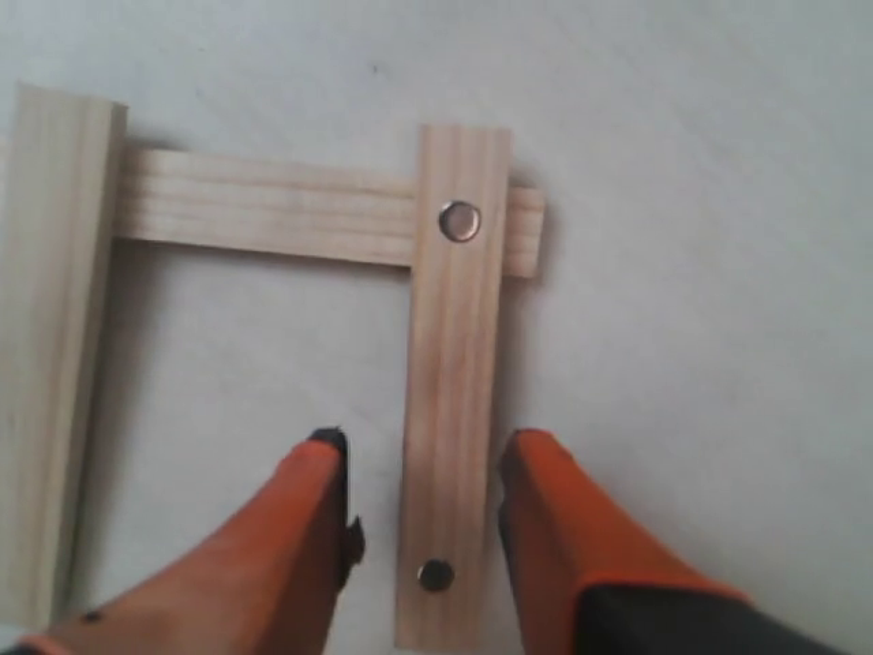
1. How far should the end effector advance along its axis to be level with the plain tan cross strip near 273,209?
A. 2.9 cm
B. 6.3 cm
A. 2.9 cm
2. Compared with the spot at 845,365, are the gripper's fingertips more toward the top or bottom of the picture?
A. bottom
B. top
A. bottom
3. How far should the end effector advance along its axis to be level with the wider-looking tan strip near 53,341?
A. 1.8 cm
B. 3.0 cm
A. 1.8 cm
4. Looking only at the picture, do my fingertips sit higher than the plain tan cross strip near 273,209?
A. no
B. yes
A. no
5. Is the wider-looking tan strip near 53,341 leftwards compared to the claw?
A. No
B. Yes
B. Yes
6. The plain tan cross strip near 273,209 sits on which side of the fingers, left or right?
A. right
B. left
B. left
